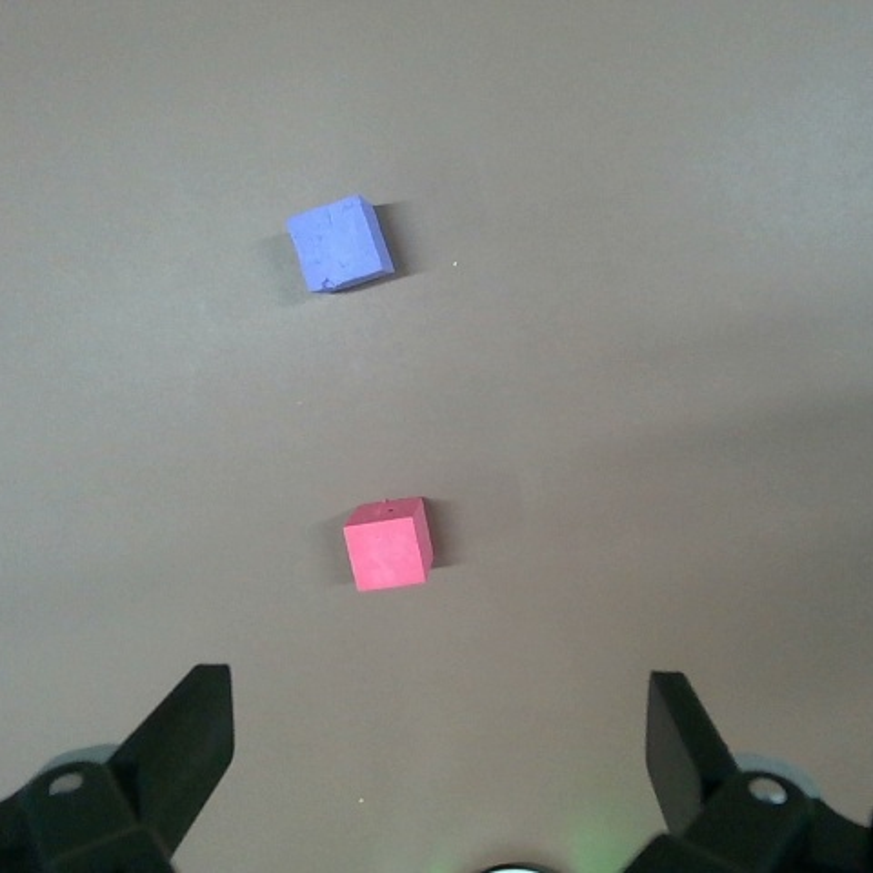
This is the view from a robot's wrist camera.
fingertip move to the purple-blue cube at (341,244) = left: 10.1 cm, up: 18.2 cm and forward: 39.3 cm
end effector to the pinkish-red cube at (390,541) axial = 42.1 cm
hand lateral shift for the pinkish-red cube at (390,541) = left: 7.0 cm
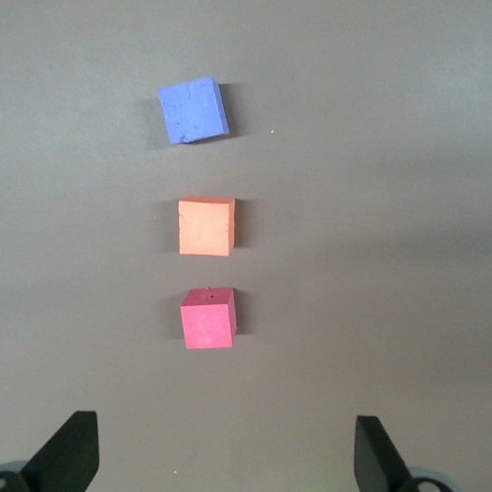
fingertip move to the orange block = left: 4.8 cm, up: 9.9 cm and forward: 34.8 cm
end effector to the pinkish-red cube at (207,309) axial = 37.5 cm
hand lateral shift for the purple-blue cube at (191,104) = left: 5.7 cm
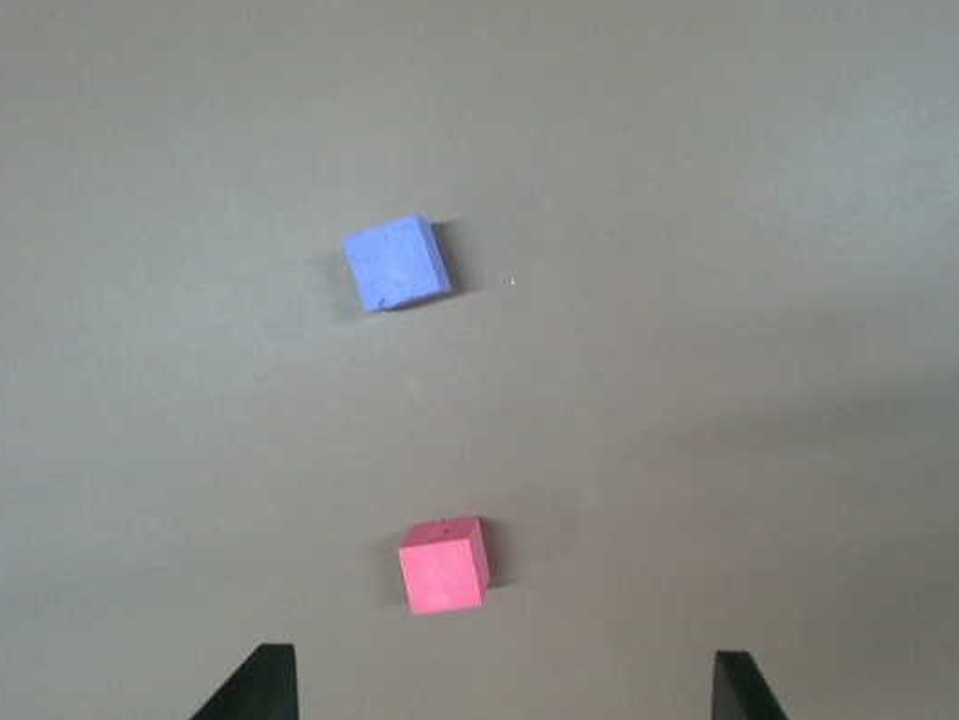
fingertip move to the purple-blue cube at (396,265) = left: 10.7 cm, up: 14.9 cm and forward: 38.6 cm
end effector to the pinkish-red cube at (442,553) axial = 40.7 cm
hand lateral shift for the pinkish-red cube at (442,553) = left: 7.9 cm
